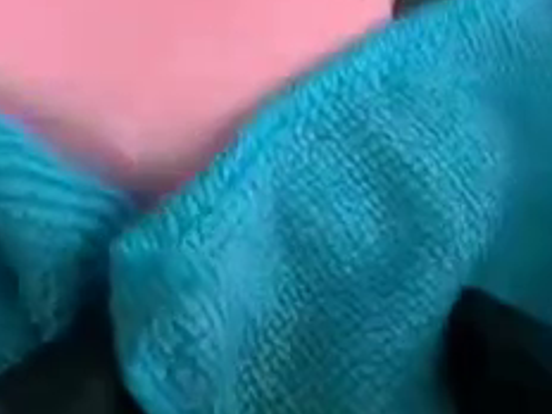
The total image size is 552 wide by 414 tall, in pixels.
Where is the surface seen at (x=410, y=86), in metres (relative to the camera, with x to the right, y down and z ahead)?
(0.019, -0.017, 0.110)

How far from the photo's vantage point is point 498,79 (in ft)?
0.375

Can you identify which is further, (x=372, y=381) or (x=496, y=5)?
(x=496, y=5)

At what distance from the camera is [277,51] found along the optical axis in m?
0.112

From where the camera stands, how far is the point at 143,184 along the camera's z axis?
105 mm

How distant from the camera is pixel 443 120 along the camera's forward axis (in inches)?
4.31

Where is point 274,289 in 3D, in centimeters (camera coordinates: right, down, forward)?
(0.0, 1.0, 9.7)

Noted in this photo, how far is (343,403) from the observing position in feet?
0.312

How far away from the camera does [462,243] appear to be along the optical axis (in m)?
0.106

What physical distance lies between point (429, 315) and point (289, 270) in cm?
1.9

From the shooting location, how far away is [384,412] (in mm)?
96

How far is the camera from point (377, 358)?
9.7 centimetres

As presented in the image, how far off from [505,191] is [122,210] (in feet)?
0.175

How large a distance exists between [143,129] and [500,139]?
0.051 m

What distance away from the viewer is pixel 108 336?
0.087 metres

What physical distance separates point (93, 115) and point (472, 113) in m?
0.053

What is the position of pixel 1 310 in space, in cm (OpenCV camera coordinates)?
(-3.5, 1.3, 9.6)

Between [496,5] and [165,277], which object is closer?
[165,277]

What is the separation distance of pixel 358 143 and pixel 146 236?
32 millimetres

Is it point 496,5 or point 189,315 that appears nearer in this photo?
point 189,315
